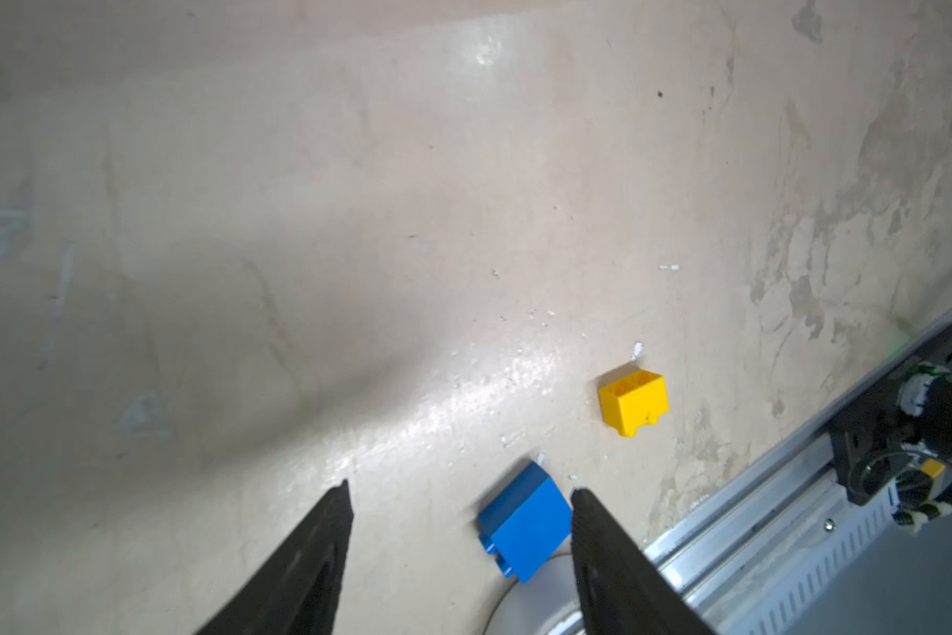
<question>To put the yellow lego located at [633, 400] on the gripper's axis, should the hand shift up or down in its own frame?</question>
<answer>down</answer>
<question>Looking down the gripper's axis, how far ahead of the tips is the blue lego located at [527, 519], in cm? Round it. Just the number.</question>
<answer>4</answer>
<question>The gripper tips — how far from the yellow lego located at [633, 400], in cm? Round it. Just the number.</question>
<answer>12</answer>
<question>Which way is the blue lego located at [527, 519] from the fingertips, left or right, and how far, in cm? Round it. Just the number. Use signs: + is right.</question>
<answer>3</answer>
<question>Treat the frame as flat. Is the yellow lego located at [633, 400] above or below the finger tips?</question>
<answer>above</answer>
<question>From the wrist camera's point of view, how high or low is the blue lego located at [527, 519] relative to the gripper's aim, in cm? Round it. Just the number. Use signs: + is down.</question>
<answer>7</answer>
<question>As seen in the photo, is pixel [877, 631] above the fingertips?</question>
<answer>no</answer>
